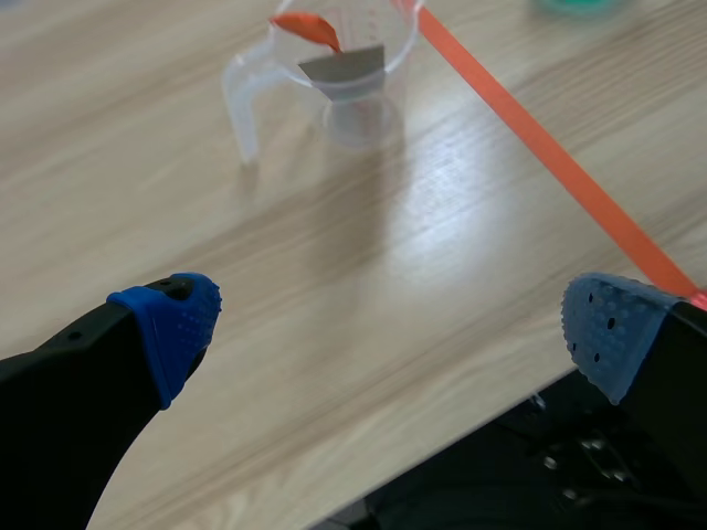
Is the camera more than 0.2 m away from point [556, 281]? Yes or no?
yes
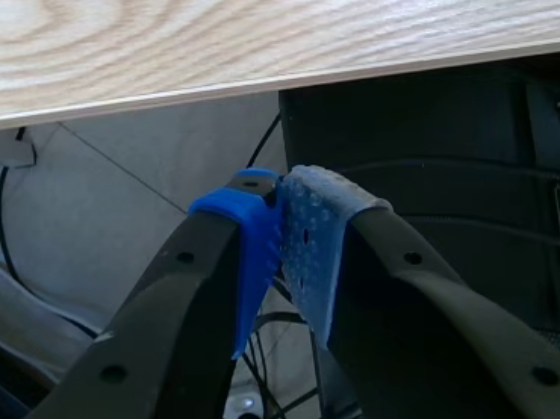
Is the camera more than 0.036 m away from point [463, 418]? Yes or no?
yes
